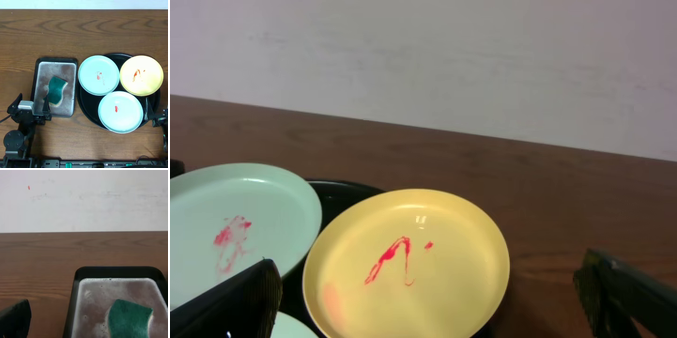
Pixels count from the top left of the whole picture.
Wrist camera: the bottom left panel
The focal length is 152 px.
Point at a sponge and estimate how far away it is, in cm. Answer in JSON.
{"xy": [128, 319], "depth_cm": 24.0}
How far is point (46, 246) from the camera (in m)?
0.508
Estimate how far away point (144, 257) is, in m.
0.464
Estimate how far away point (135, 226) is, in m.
0.619
